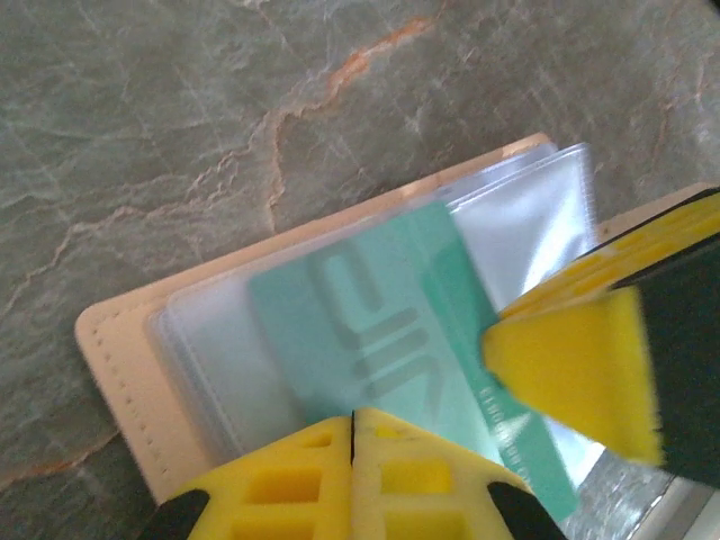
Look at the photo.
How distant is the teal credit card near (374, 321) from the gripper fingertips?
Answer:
about 0.025 meters
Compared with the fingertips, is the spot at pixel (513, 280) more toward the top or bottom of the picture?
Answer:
top
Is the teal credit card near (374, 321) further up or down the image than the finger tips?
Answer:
up
